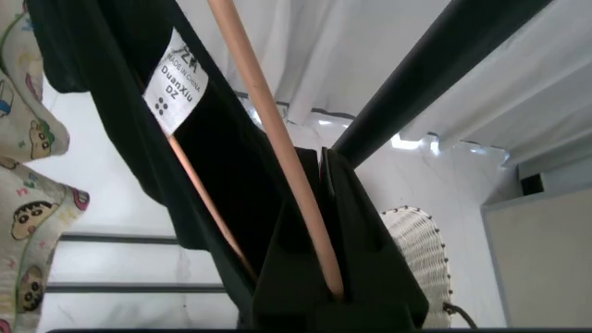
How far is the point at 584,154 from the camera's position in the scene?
1.10 meters

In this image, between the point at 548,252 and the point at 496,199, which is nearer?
the point at 548,252

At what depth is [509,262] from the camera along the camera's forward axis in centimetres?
112.6

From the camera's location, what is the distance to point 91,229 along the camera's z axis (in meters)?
0.92

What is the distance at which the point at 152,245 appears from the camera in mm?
939

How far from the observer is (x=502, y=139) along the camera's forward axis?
4.274 feet

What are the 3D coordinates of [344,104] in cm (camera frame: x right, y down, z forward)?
(21.3, -25.0, 119.1)

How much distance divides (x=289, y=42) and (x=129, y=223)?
750 mm

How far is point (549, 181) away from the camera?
1.21 meters

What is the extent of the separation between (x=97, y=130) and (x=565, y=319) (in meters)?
1.67

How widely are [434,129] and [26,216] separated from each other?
1.30m

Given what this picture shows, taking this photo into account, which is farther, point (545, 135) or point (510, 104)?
point (545, 135)

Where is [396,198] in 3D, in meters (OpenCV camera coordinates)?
(0.421, 0.124, 1.194)

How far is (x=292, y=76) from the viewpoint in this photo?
3.347ft

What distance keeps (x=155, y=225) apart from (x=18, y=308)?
66.8 centimetres

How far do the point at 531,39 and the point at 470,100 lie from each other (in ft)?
0.94

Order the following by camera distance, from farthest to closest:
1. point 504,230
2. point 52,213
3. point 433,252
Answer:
1. point 504,230
2. point 433,252
3. point 52,213

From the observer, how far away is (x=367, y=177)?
3.959 ft

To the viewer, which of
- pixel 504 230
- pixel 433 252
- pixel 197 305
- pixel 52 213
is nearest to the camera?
pixel 52 213

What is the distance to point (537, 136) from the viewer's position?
1.22 m

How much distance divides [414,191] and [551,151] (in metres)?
0.60

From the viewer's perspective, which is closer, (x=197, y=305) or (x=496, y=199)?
(x=197, y=305)

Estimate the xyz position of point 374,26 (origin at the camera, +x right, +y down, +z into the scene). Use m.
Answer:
(0.228, -0.388, 0.813)
